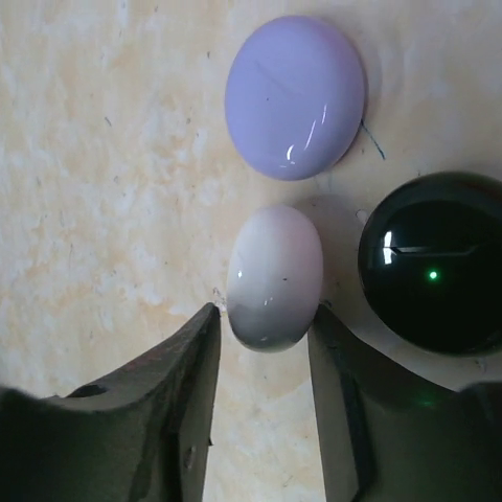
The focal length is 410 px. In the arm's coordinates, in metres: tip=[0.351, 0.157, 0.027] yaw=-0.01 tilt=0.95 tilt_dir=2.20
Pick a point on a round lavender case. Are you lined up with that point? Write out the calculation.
Round lavender case: at (295, 83)
Where the gripper would land if lowered straight down: (290, 302)
Offset right in the image ≈ 0.019 m
Offset up in the image ≈ 0.073 m
Image right, in the arm's axes = (cos(yaw), sin(yaw)) = (cos(-0.01), sin(-0.01)) = (1.000, -0.010)
Image up, in the arm's axes = (-sin(yaw), cos(yaw)) = (0.010, 1.000)
Move = offset right × image right + offset up × image up = 0.019 × (1.000, -0.010) + 0.073 × (0.010, 1.000) = (0.020, 0.073) m
Goal = tip + move = (0.351, 0.157) + (0.020, 0.073) = (0.371, 0.230) m
Length of the move = √(0.020² + 0.073²) = 0.076 m
Lined up (within 0.02 m)? 0.076 ≥ 0.02, so no
